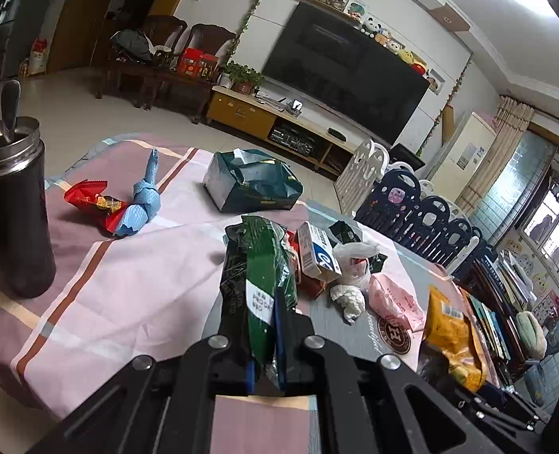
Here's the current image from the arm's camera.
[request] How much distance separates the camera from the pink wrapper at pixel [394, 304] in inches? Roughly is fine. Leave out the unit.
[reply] 13
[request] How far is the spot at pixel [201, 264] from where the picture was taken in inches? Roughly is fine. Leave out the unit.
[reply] 11
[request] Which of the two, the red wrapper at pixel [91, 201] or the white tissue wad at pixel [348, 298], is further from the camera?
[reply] white tissue wad
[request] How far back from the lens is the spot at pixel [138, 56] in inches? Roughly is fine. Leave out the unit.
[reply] 66
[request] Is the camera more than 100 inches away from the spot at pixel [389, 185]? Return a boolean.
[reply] False
